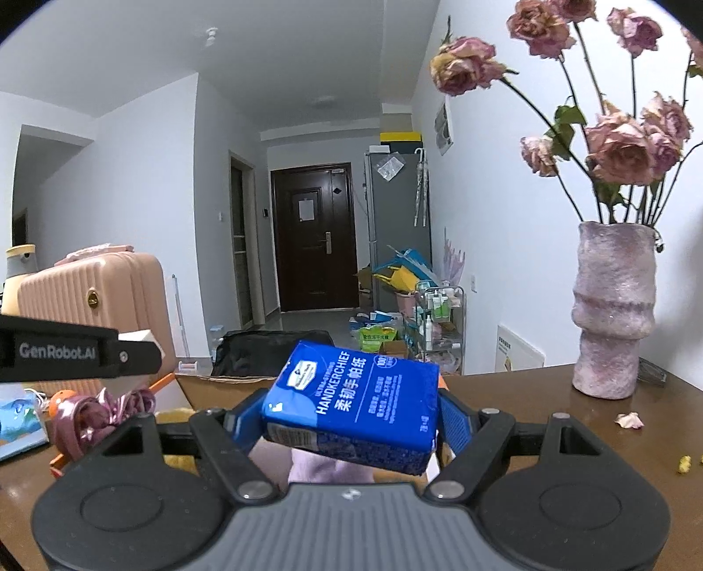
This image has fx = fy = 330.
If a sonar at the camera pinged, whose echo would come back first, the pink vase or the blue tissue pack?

The blue tissue pack

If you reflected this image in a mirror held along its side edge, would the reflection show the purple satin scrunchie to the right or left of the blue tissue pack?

Right

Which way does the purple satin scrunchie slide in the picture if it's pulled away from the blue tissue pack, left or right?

Left

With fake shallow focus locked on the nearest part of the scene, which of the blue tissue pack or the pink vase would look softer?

The pink vase

